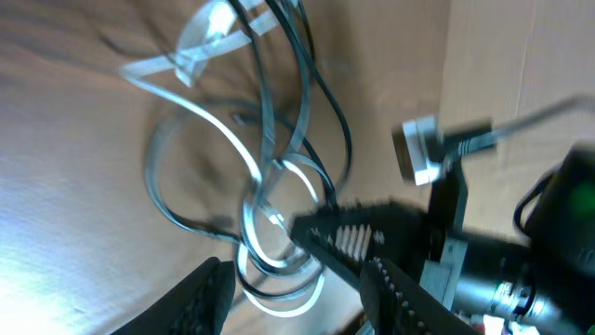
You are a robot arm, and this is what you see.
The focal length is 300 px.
The surface at [405, 216] nearer to the lens than the surface at [433, 303]? (yes/no)
=> No
Give me the range from the camera to the surface at [87, 157]. Tell me briefly.
=> The surface at [87, 157] sits 7.4 inches from the camera.
Which is the more distant of the surface at [226, 114] and the surface at [57, 273]? Use a full sentence.
=> For the surface at [226, 114] versus the surface at [57, 273], the deeper object is the surface at [226, 114].
Could you estimate how far the surface at [77, 65] is from the camera? Use a full sentence.
=> The range from the camera to the surface at [77, 65] is 7.0 inches.
Say the depth of the surface at [441, 155]. Use a full sentence.
=> The z-distance from the camera to the surface at [441, 155] is 7.7 inches.
